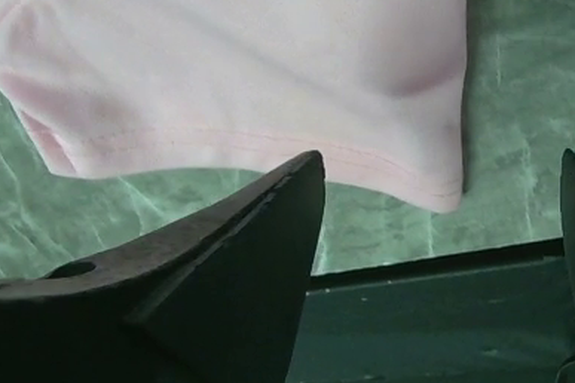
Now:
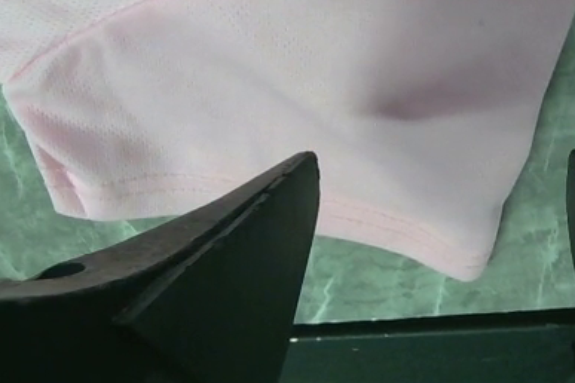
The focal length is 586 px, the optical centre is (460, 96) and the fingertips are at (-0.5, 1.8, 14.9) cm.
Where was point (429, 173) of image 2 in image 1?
[380, 99]
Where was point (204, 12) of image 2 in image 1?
out of view
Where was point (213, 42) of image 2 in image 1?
out of view
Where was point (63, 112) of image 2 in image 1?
[35, 74]
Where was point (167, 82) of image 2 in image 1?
[118, 33]
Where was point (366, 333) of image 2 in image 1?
[370, 281]
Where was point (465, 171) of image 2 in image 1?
[416, 92]
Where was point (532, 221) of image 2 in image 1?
[500, 143]
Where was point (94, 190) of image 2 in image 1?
[77, 148]
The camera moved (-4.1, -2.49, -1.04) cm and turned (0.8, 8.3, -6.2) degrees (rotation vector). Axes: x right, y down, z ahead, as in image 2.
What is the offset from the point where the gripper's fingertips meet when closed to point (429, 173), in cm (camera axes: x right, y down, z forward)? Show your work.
Same point in image 1: (380, 99)
Lens distortion: small
With the camera's turn undone = (380, 99) rotated by (-0.8, -8.3, 6.2) degrees = (291, 94)
Disparity in x = 291 - 429 = -138 px
Pixels from centre = 291 - 460 = -169 px
Depth = (focal length * move right - pixels from centre * move ahead) / disparity = (586 * (-4.1) - (-169) * (-1.04)) / (-138) = (-2402.6 - 175.76) / (-138) = -2578.36 / (-138) = 18.7 cm
Right of the camera = (x - centre x) * depth / focal length = (429 - 460) * 18.7 / 586 = -1.0 cm
Down from the camera = (y - centre y) * depth / focal length = (173 - 96) * 18.7 / 586 = 2.5 cm
From the fingertips = (right, down, depth) - fingertips = (-1.0, 2.5, 18.7) - (-0.5, 1.8, 14.9) = (-0.5, 0.7, 3.8) cm
Between the fingers? no
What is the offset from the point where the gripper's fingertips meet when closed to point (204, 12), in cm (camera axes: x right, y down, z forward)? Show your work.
Same point in image 1: out of view, so can't triangulate
Depth by eye ~ 16.8 cm
Right of the camera = (x - centre x) * depth / focal length = (204 - 460) * 16.8 / 586 = -7.3 cm
Down from the camera = (y - centre y) * depth / focal length = (12 - 96) * 16.8 / 586 = -2.4 cm
From the fingertips = (right, down, depth) - fingertips = (-7.3, -2.4, 16.8) - (-0.5, 1.8, 14.9) = (-6.8, -4.2, 1.9) cm
Between the fingers? no
